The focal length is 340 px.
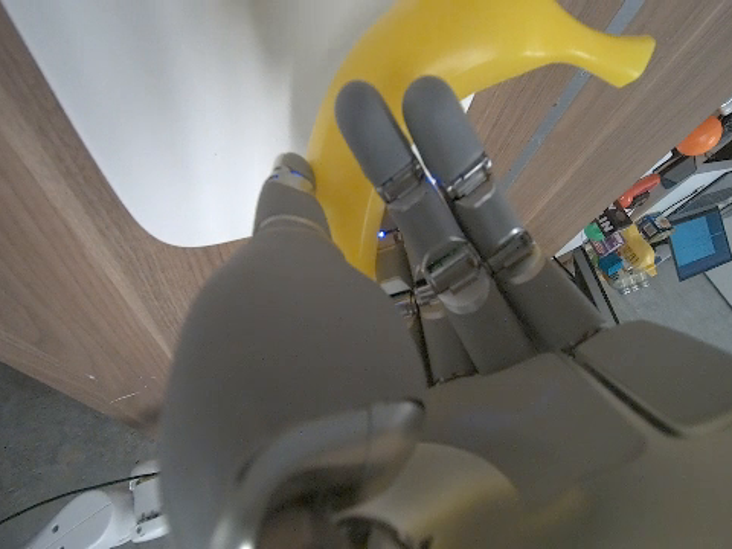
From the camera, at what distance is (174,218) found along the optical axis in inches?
8.64

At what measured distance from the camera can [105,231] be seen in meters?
0.225

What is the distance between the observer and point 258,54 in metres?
0.165

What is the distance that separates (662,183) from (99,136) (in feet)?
4.433

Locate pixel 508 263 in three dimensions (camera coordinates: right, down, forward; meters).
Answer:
(0.041, -0.003, 0.097)

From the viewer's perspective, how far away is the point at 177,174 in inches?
7.76

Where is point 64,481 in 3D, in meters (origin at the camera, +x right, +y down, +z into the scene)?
(-0.715, 0.453, 0.811)

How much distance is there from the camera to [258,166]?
217 mm

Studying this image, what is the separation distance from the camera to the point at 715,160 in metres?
1.083

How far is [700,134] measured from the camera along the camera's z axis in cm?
69.7

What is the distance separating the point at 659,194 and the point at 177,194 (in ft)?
4.622

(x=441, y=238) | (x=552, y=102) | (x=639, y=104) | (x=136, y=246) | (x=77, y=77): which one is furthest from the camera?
(x=639, y=104)

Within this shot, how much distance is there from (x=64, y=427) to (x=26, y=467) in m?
0.095

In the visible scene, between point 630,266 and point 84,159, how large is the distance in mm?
1502

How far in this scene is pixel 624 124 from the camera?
1.129 ft

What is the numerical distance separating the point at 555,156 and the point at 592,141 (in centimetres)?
4.1

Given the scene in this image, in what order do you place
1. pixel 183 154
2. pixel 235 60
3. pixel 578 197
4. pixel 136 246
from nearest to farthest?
pixel 235 60 < pixel 183 154 < pixel 136 246 < pixel 578 197

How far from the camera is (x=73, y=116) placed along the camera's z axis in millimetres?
151

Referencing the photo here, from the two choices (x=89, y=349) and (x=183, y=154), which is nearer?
(x=183, y=154)

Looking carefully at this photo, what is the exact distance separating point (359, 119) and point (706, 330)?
238.3cm

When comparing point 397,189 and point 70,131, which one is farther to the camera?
point 70,131

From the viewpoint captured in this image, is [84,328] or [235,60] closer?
[235,60]

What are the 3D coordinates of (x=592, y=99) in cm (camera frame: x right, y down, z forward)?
(19.7, -13.9, 29.3)
